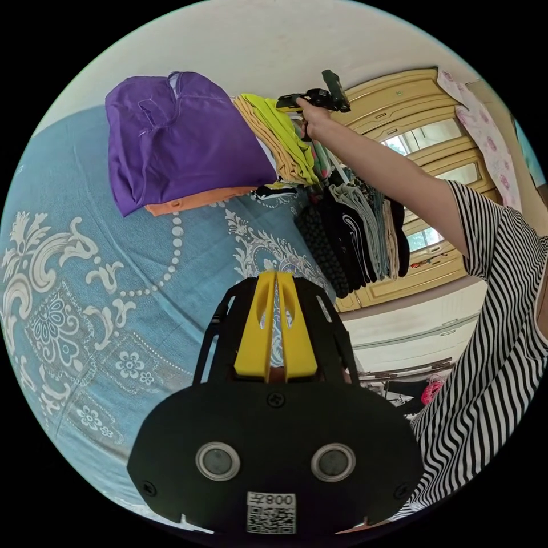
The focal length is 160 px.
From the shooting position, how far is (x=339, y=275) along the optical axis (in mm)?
686

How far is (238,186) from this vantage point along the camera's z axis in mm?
303

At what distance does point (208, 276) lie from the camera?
0.962 feet

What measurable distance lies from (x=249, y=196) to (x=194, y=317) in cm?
39.1

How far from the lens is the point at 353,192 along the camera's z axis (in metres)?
0.502

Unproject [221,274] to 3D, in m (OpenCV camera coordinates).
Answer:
(-0.113, -0.010, 0.317)

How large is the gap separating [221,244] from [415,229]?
5.367 ft

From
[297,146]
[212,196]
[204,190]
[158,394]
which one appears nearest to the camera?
[158,394]

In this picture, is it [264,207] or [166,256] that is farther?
[264,207]

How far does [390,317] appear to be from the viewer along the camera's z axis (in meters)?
1.626

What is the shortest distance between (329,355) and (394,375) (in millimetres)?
1893

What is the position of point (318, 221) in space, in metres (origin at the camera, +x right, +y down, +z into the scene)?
(0.166, -0.235, 0.606)

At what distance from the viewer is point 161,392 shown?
6.58 inches

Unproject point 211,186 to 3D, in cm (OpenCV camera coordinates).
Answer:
(-11.6, -16.5, 24.3)

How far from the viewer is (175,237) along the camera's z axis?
10.22 inches

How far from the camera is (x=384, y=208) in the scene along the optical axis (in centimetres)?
50.4

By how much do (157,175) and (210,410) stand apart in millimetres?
276

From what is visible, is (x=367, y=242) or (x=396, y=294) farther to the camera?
(x=396, y=294)

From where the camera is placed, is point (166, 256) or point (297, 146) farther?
point (297, 146)

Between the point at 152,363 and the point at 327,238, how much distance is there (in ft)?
2.193

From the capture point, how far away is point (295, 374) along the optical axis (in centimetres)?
6.2

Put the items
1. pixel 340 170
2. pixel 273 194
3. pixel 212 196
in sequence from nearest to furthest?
pixel 212 196
pixel 273 194
pixel 340 170

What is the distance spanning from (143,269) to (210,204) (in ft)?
0.716
